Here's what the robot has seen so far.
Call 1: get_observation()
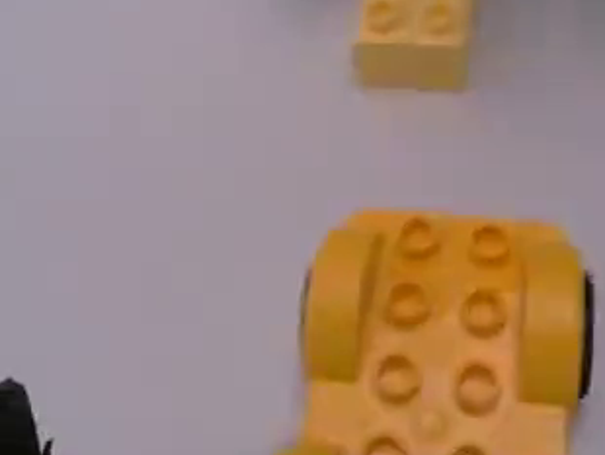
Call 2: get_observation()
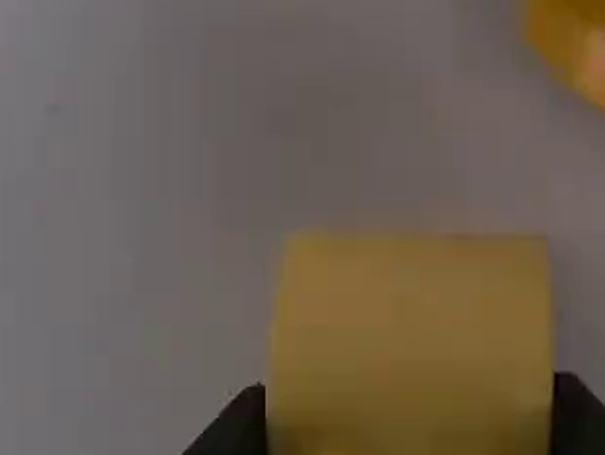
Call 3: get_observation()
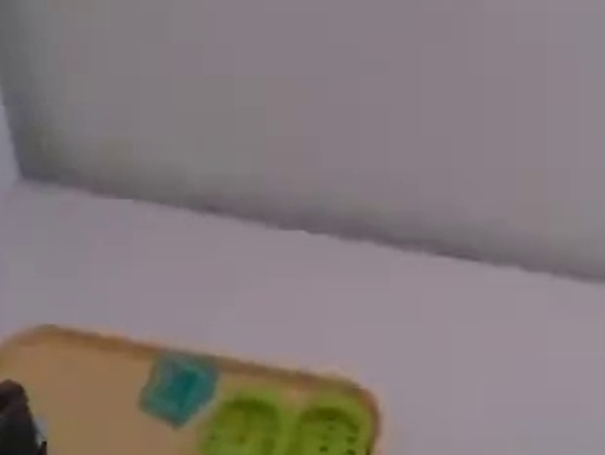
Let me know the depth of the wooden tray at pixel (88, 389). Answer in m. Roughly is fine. approx. 0.53 metres
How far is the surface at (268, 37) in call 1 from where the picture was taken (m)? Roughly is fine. approx. 0.24 metres
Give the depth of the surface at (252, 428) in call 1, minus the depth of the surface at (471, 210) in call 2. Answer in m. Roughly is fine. 0.08 metres
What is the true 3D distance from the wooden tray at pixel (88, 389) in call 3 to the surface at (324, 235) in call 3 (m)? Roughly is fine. approx. 0.23 metres
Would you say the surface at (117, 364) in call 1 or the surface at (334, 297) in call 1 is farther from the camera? the surface at (117, 364) in call 1
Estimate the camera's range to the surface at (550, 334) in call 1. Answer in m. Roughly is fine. approx. 0.14 metres
